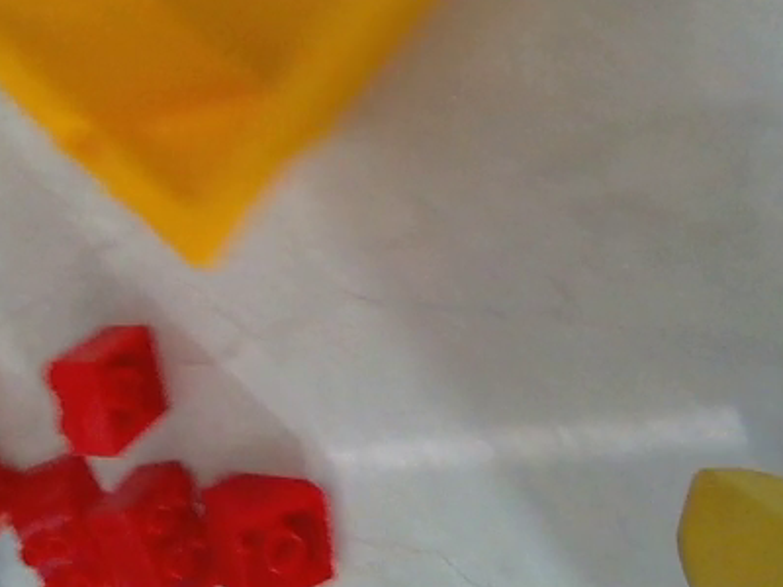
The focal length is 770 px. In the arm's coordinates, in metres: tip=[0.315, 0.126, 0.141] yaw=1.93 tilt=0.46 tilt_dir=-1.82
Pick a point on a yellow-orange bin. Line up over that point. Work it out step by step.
Yellow-orange bin: at (194, 192)
Spot straight below the gripper: (469, 262)
Offset right in the picture ≈ -0.043 m
Offset up in the picture ≈ 0.029 m
Picture right, in the arm's axes = (cos(yaw), sin(yaw)) = (cos(1.93), sin(1.93)) = (-0.352, 0.936)
Picture up, in the arm's axes = (-sin(yaw), cos(yaw)) = (-0.936, -0.352)
Move = offset right * picture right + offset up * picture up = -0.043 * (-0.352, 0.936) + 0.029 * (-0.936, -0.352) = (-0.012, -0.050) m
New position = tip + move = (0.315, 0.126) + (-0.012, -0.050) = (0.303, 0.076) m
Distance to move = sqrt((-0.012)^2 + (-0.050)^2) = 0.051 m
Lined up before the move (within 0.02 m)? 0.051 >= 0.02, so no
